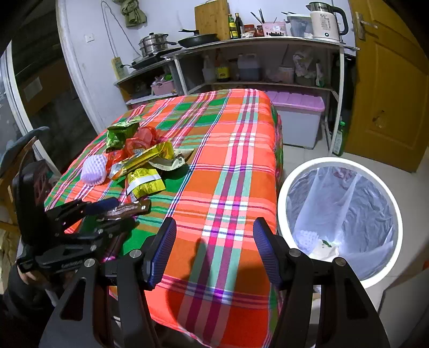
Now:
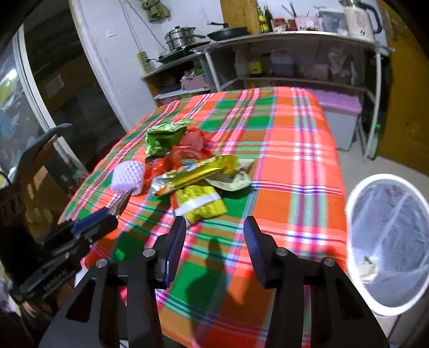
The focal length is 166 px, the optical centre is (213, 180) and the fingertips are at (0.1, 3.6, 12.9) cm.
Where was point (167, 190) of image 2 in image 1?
[121, 174]
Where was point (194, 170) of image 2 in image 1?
[141, 156]
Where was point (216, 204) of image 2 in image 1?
[156, 182]
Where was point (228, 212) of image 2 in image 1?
[166, 189]
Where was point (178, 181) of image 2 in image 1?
[129, 165]
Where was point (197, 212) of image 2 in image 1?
[141, 188]
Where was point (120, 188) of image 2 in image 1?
[88, 178]
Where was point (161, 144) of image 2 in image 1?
[119, 138]
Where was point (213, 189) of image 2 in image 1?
[155, 171]
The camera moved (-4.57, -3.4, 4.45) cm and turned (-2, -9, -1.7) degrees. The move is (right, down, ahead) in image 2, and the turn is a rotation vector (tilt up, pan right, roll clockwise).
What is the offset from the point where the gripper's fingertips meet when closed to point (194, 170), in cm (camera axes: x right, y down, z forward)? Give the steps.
Same point in image 1: (141, 156)
Lens distortion: too large to triangulate
Depth ≈ 19.2 cm
Right of the camera = (x - centre x) × depth / focal length = (194 - 213) × 19.2 / 166 = -2.2 cm
Down from the camera = (y - centre y) × depth / focal length = (170 - 180) × 19.2 / 166 = -1.2 cm
Offset = (right, down, depth) - fingertips = (-2.2, -1.2, 19.2) - (0.1, 3.6, 12.9) = (-2.3, -4.8, 6.3) cm
Between the fingers? no
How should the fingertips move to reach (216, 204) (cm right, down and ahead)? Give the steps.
Same point in image 1: (156, 182)
Lens distortion: too large to triangulate
Depth ≈ 18.6 cm
Right of the camera = (x - centre x) × depth / focal length = (216 - 213) × 18.6 / 166 = 0.3 cm
Down from the camera = (y - centre y) × depth / focal length = (204 - 180) × 18.6 / 166 = 2.7 cm
Offset = (right, down, depth) - fingertips = (0.3, 2.7, 18.6) - (0.1, 3.6, 12.9) = (0.2, -0.9, 5.7) cm
Between the fingers? no
